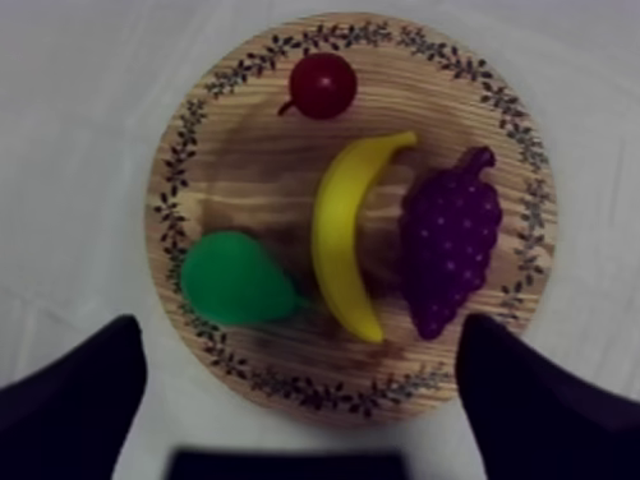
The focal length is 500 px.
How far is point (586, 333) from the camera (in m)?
0.34
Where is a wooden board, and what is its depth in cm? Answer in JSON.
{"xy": [242, 157], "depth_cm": 36.4}
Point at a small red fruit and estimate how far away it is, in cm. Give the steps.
Position in the image: (322, 79)
Edges: (289, 81), (355, 90)
Apparent size = sqrt((355 - 289)^2 + (90 - 81)^2) = 67 px
Real size ≈ 4.6 cm
Depth = focal length * real size / apparent size = 500 * 4.6 / 67 = 34.3 cm
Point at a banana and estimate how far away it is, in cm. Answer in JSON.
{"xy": [358, 164], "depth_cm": 32.7}
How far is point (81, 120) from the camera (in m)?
0.38
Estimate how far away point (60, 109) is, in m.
0.39
